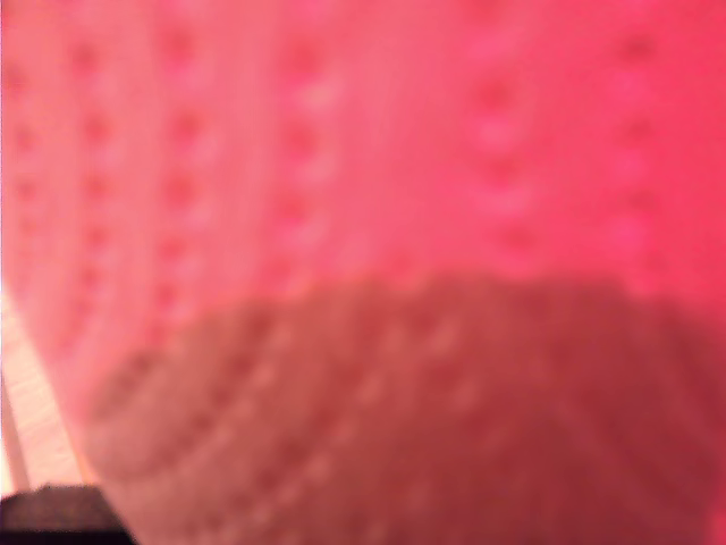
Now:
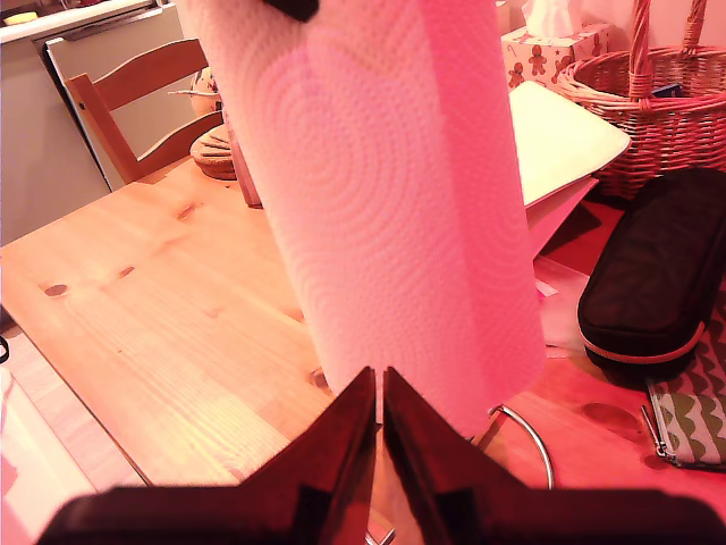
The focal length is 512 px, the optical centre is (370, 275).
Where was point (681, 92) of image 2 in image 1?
out of view
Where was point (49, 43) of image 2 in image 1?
out of view
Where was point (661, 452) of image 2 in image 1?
out of view
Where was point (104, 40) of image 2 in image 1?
out of view
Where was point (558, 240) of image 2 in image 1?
out of view
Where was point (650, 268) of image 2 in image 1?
out of view
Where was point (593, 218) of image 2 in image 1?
out of view
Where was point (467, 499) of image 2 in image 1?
on the gripper
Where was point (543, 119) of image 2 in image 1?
out of view
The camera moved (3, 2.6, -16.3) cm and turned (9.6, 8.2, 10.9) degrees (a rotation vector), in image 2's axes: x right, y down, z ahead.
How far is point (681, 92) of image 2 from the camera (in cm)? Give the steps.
Same point in image 1: out of view, so can't triangulate
Depth ~ 59.4 cm
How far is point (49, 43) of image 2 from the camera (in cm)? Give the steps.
Same point in image 1: out of view, so can't triangulate
Depth ~ 151.3 cm
